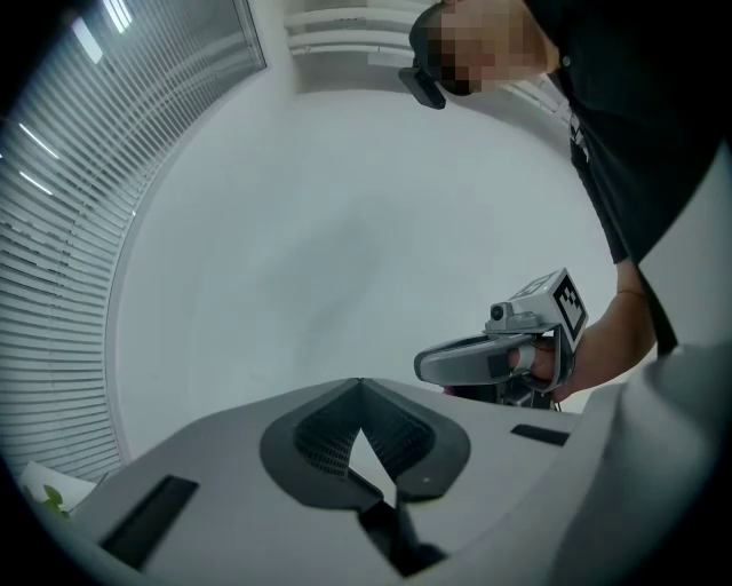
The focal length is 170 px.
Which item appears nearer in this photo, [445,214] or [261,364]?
[261,364]

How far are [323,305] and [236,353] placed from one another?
13.23 inches

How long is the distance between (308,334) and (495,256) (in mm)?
688

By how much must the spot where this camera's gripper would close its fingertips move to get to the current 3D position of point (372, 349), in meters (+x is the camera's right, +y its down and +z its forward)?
(0.013, 0.112, 0.369)

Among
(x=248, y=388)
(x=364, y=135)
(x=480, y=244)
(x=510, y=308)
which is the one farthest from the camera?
(x=364, y=135)

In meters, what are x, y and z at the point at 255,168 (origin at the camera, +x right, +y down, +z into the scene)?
(-0.472, -0.532, 0.577)

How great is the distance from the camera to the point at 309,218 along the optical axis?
1.772 feet

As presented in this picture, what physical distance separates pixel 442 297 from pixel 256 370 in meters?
0.621

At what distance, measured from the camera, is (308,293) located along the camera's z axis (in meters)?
0.501

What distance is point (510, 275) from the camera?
0.522 metres

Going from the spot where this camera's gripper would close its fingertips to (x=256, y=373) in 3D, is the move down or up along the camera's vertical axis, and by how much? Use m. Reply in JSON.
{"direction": "down", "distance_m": 0.203}

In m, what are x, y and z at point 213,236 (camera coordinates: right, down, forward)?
(-0.584, -0.214, 0.521)

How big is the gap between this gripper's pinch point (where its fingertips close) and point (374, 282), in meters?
0.409

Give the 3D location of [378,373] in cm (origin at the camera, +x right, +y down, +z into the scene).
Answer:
(3.7, 23.6, 46.7)

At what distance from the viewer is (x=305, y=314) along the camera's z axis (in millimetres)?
492

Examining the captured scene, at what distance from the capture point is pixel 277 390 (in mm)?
452

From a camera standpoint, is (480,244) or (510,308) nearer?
(510,308)

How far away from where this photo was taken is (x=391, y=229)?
53.7 cm

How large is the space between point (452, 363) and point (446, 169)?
0.776 meters

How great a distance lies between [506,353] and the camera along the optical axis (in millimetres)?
122

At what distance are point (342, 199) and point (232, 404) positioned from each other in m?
0.801

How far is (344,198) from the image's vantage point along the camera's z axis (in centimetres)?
55.4

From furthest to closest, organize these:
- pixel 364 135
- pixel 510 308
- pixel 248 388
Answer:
pixel 364 135 > pixel 248 388 > pixel 510 308

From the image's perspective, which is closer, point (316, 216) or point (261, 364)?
point (261, 364)

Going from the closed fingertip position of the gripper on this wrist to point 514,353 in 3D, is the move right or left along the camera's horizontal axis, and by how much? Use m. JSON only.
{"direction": "right", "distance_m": 0.125}

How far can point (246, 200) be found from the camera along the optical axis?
54.9 centimetres

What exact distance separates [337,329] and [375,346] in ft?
0.391
